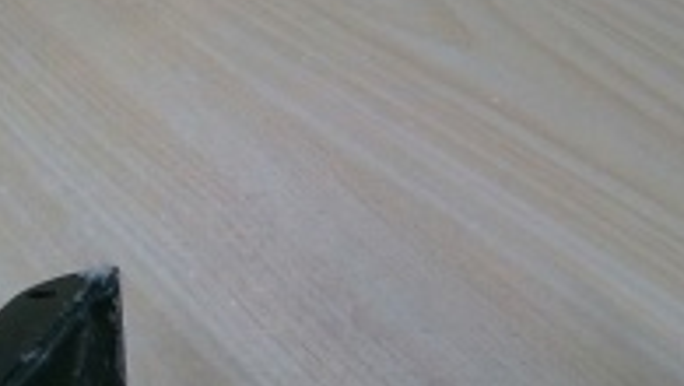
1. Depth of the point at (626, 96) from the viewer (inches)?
7.3 in
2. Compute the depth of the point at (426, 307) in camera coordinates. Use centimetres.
14.4 cm
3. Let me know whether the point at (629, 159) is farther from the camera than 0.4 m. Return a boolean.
False
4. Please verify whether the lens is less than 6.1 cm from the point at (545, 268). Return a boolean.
False
